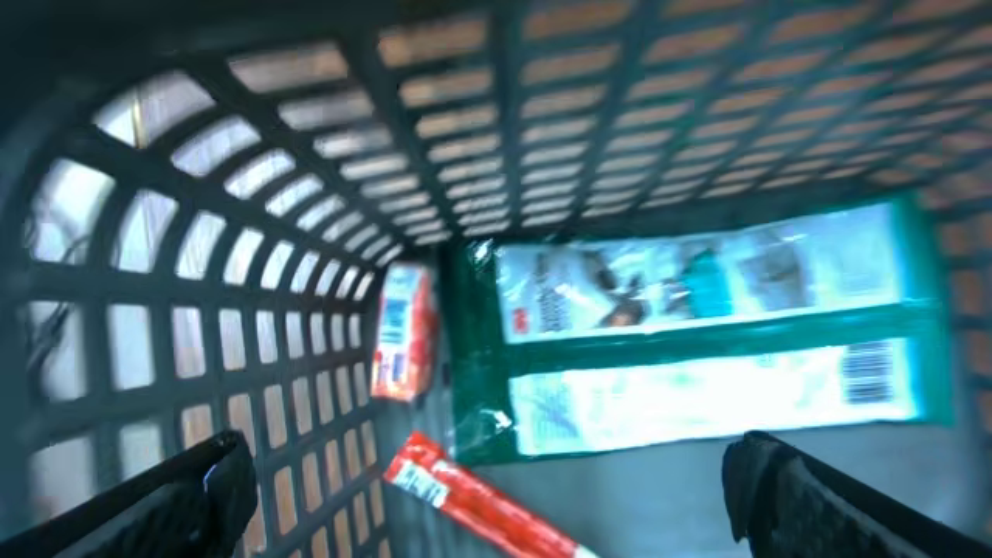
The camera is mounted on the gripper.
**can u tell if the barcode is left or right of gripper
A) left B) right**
B) right

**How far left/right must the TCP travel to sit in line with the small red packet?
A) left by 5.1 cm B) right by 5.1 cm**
A) left by 5.1 cm

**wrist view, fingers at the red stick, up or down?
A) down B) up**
A) down

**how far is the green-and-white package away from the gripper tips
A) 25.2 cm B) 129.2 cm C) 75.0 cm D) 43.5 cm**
A) 25.2 cm

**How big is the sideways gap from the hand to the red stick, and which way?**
left by 0.8 cm

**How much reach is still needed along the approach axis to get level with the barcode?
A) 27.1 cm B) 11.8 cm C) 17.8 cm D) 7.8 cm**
C) 17.8 cm

